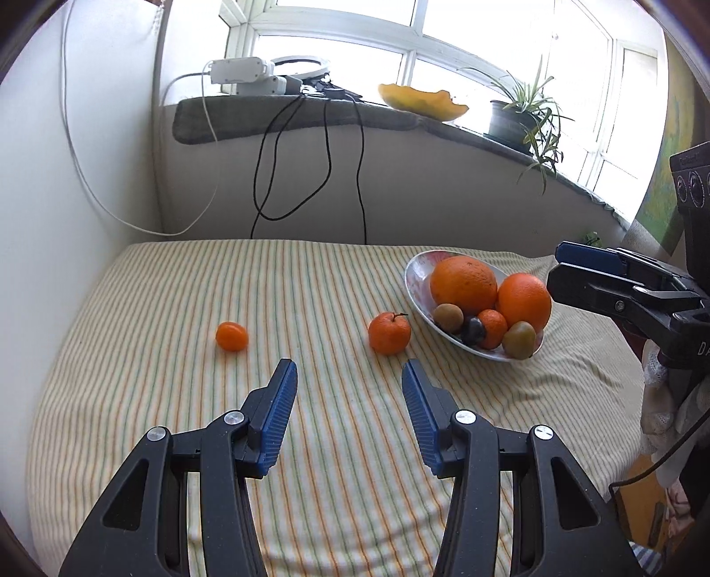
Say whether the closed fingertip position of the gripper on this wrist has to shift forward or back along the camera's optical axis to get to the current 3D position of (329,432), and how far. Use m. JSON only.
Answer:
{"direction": "forward", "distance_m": 0.044}

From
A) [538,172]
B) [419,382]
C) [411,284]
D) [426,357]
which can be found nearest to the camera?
[419,382]

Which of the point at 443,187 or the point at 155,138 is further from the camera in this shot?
the point at 443,187

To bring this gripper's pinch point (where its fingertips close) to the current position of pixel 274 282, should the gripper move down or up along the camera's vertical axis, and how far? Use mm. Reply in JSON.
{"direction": "up", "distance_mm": 46}

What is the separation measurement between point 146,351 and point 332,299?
196mm

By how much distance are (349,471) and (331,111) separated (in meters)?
0.47

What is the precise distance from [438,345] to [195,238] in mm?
458

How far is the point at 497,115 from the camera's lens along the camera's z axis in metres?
0.49

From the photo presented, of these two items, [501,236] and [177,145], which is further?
[501,236]

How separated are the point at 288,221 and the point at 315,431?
1.288 feet

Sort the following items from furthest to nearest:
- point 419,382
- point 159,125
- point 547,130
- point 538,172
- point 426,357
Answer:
1. point 538,172
2. point 547,130
3. point 159,125
4. point 426,357
5. point 419,382

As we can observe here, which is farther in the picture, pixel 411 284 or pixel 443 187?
pixel 443 187

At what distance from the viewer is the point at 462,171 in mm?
480

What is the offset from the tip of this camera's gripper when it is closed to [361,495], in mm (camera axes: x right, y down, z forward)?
(8, 97, 10)

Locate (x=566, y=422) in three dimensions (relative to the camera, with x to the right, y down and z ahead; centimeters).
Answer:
(22.3, 13.2, 18.8)

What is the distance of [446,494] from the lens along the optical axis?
0.14 m

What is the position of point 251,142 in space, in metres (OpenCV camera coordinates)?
(-0.162, -0.249, 0.376)

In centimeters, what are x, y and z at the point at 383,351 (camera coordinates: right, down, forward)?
(2.9, 5.0, 23.1)

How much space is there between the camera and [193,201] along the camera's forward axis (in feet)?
1.35

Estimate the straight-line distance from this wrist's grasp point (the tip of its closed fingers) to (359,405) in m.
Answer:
0.08

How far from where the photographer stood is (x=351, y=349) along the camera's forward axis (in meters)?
0.24

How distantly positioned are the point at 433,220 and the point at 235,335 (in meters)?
0.47

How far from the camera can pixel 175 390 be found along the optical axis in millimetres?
171

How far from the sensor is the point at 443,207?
1.725 ft

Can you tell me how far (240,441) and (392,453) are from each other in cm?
13.6

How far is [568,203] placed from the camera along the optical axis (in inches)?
22.32

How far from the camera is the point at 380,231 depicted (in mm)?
539
